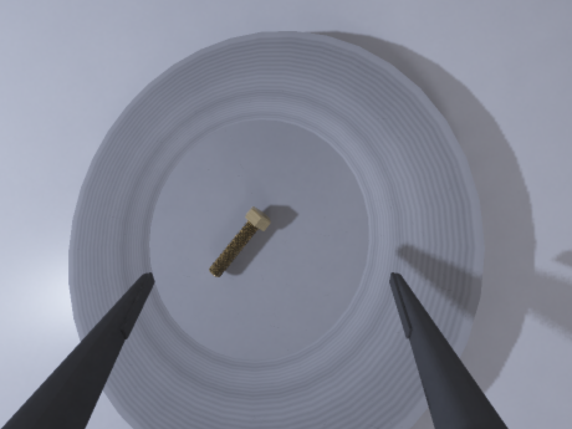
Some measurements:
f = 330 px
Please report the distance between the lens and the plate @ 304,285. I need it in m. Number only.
0.173

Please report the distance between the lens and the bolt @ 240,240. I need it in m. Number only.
0.178

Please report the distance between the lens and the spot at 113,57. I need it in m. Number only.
0.243

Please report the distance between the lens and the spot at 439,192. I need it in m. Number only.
0.147

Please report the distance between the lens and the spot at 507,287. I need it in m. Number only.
0.146

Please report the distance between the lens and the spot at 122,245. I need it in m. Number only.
0.207

